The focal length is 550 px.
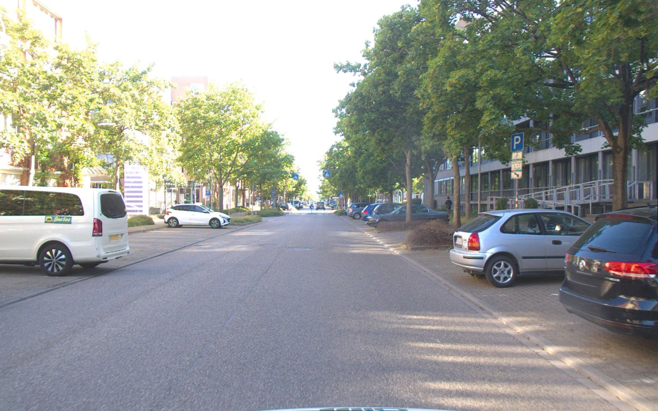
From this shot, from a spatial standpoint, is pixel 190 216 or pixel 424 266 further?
pixel 190 216

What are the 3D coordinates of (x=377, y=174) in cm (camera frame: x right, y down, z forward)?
(420, -257, 5349)

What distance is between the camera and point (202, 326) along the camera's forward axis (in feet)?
22.7

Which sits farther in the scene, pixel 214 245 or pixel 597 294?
pixel 214 245

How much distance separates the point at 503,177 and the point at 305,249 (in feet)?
138

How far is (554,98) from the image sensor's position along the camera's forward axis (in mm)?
19514

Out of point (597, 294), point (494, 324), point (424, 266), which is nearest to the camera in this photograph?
point (597, 294)

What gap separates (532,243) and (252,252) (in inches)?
380

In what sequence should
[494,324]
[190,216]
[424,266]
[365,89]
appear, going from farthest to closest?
[190,216], [365,89], [424,266], [494,324]

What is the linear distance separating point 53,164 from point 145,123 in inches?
238

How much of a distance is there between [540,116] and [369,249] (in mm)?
8055

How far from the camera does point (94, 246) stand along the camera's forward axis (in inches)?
471

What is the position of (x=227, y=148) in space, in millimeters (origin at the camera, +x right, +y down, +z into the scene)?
(-7523, -3648, 39070)

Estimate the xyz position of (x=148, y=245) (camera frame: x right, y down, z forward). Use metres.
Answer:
(-6.90, 1.54, 20.50)

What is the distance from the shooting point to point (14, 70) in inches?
875

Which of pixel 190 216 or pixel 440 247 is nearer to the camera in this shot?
pixel 440 247

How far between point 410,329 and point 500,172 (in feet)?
162

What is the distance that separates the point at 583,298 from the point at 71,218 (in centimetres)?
1034

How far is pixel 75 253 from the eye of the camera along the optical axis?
11919mm

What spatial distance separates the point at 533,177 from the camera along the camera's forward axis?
45.5m

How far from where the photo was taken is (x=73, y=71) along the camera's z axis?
2487cm

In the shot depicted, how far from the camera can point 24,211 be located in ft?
39.4

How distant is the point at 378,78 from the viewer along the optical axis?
18111mm
